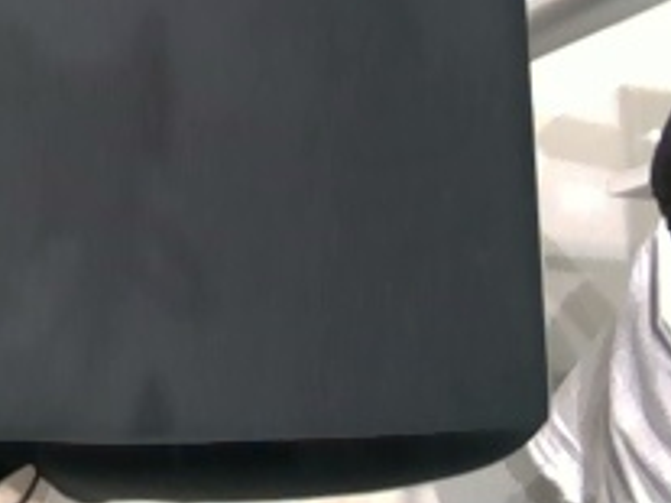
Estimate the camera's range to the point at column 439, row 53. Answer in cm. Around 39.3 centimetres.
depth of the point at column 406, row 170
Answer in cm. Roughly 38.1 centimetres from the viewpoint.
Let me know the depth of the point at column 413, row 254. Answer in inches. The camera is 14.9 inches from the point at column 413, row 254.
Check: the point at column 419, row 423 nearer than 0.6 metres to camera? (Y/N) Y
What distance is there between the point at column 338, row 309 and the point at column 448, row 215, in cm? Roughly 5.6 centimetres in a straight line.
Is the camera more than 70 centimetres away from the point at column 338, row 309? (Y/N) N
